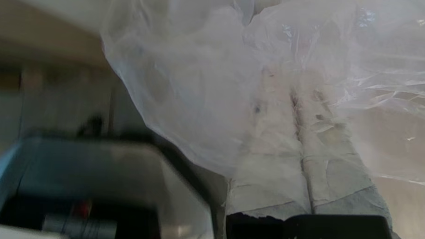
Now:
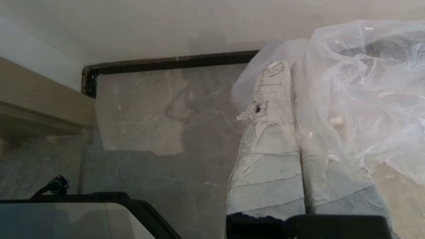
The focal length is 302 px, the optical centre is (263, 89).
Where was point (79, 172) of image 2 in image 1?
[110, 107]
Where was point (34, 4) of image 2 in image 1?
out of view
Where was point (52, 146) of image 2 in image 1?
[86, 82]
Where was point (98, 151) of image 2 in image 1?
[126, 91]
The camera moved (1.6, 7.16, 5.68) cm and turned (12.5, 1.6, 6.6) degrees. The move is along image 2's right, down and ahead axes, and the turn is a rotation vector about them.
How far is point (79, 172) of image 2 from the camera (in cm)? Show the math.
In image 1: (110, 107)
Lens distortion: small
Without the rotation = (110, 107) rotated by (-12.5, -1.6, -6.6) degrees = (99, 195)
Parallax in y = 195 - 172 = 23 px
Pixels from centre = 195 - 89 = 106 px
Depth = (focal length · move down - pixels from centre · move ahead) / parallax = (302 · 7.16 - 106 · 5.68) / 23 = (2162.32 - 602.08) / 23 = 1560.24 / 23 = 67.8 cm
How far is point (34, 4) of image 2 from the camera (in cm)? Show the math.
In image 1: out of view, so can't triangulate
Depth by eye ≈ 48.0 cm
